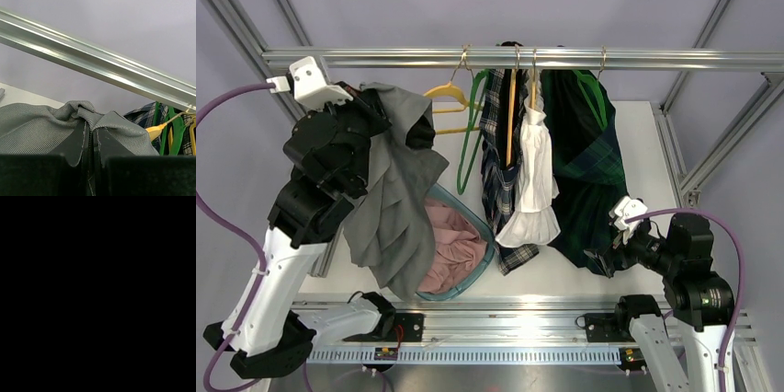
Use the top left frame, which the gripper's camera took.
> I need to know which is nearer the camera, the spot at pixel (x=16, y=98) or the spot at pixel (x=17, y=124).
The spot at pixel (x=17, y=124).
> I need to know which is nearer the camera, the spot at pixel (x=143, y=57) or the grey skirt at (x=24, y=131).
The grey skirt at (x=24, y=131).
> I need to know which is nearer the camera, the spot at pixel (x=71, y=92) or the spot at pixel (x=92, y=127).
The spot at pixel (x=92, y=127).
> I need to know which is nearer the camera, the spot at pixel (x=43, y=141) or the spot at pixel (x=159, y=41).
The spot at pixel (x=43, y=141).
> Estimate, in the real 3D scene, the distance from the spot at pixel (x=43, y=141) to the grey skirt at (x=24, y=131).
1.9 centimetres.
